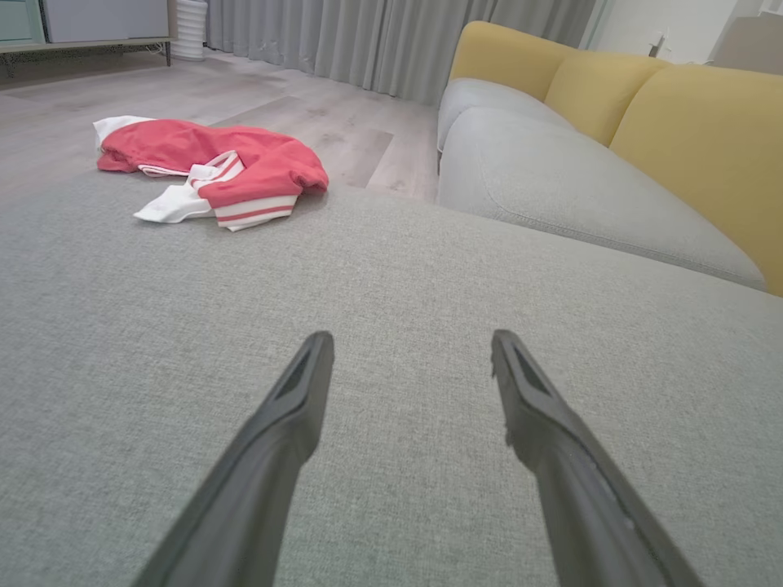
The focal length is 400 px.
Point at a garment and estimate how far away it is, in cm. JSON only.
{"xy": [252, 168], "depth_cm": 33.1}
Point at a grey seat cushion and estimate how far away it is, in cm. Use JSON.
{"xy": [531, 176], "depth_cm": 74.3}
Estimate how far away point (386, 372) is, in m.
0.222
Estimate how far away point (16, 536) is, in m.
0.133
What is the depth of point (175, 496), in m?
0.155
